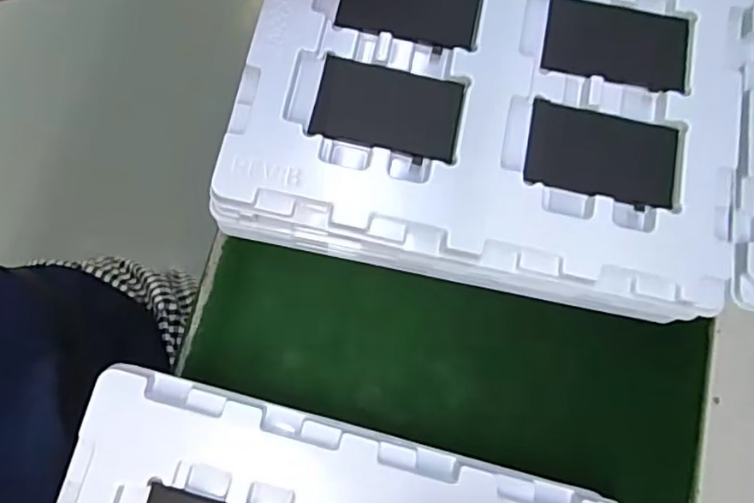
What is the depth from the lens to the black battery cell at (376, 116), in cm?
34.8
